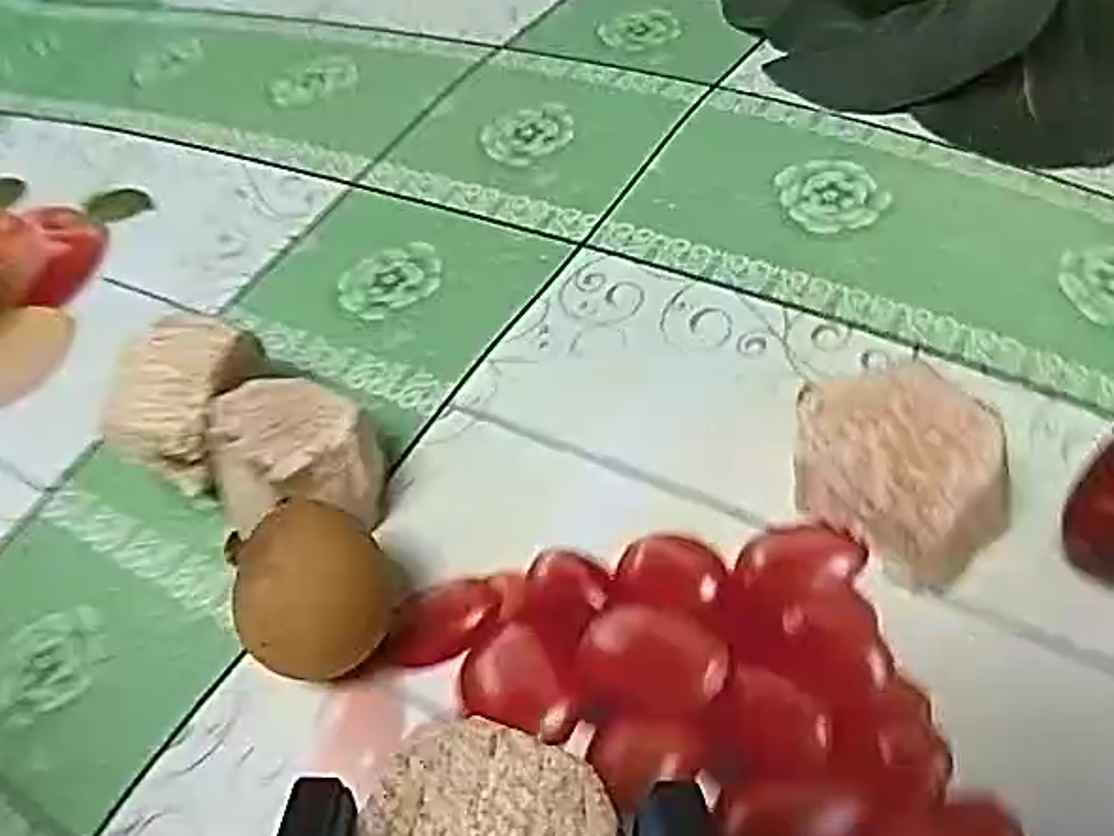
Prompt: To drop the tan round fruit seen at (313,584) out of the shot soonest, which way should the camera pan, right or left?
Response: right

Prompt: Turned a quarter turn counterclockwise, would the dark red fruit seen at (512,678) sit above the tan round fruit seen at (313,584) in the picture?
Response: yes

